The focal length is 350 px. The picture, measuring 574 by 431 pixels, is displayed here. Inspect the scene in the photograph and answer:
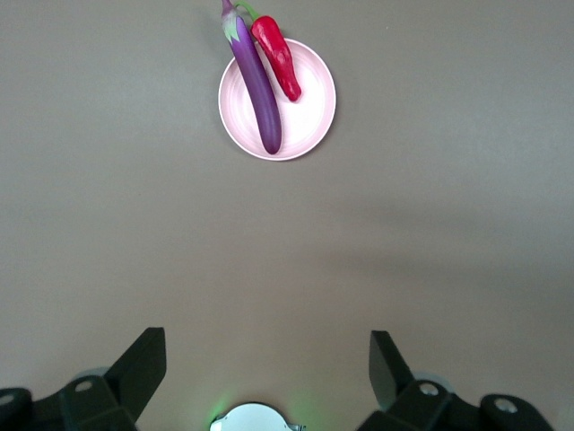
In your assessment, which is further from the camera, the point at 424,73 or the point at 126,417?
the point at 424,73

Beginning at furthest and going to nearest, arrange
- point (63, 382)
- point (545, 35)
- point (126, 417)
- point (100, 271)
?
point (63, 382) > point (100, 271) > point (545, 35) > point (126, 417)

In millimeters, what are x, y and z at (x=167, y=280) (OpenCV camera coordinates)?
(-240, 120, 680)

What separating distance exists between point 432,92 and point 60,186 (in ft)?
2.29

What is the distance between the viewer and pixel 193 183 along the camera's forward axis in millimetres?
640

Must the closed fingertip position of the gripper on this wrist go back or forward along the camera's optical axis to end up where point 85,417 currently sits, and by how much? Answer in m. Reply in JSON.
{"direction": "back", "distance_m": 0.079}

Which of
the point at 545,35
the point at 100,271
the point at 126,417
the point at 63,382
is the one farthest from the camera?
the point at 63,382

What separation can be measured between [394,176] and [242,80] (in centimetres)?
31.5

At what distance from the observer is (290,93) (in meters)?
0.57

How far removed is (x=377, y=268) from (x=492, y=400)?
57.6 centimetres

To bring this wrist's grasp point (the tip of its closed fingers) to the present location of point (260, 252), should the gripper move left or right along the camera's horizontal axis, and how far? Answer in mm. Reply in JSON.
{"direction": "left", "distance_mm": 45}

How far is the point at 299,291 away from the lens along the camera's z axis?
0.68 meters

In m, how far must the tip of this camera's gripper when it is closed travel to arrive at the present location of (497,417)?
0.10

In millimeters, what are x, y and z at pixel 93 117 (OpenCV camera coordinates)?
(-353, -184, 622)

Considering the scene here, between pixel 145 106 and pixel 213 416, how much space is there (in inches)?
25.27

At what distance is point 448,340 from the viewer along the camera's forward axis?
687 millimetres

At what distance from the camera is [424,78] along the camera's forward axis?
0.59 m

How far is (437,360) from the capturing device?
69.6 centimetres

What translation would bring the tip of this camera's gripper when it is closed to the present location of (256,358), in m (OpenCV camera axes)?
(-0.059, 0.222, 0.544)

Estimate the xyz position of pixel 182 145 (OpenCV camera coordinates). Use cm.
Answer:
(-19.4, -13.3, 62.7)

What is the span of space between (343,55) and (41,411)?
615 mm

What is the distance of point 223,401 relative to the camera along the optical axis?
0.73m

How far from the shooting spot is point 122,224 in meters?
0.66

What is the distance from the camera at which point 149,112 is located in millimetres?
617

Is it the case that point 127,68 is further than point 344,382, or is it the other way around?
point 344,382

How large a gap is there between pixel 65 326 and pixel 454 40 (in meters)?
0.91
